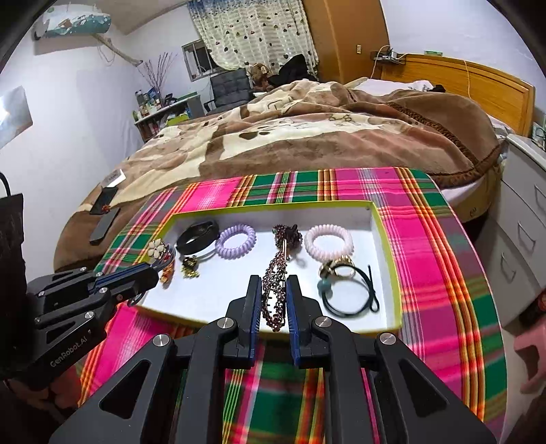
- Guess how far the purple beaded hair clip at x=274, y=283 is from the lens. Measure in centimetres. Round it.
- About 13 cm
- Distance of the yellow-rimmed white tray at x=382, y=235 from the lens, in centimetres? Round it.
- About 19 cm
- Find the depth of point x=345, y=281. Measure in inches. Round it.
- About 8 in
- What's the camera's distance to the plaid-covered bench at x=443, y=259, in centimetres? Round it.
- About 18 cm
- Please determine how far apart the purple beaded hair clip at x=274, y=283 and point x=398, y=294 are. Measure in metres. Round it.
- About 0.10 m
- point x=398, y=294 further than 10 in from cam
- No
